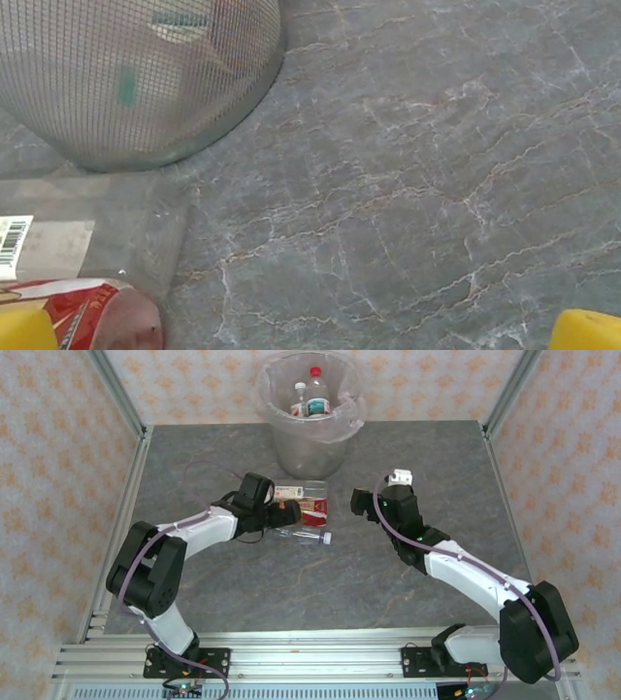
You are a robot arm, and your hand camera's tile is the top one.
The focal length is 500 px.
* **gripper lateral delta to the white-labelled bottle @ [3, 241]:** 7 in to the left
* **fingertips to the white-labelled bottle @ [3, 241] along approach axis:** 6 in
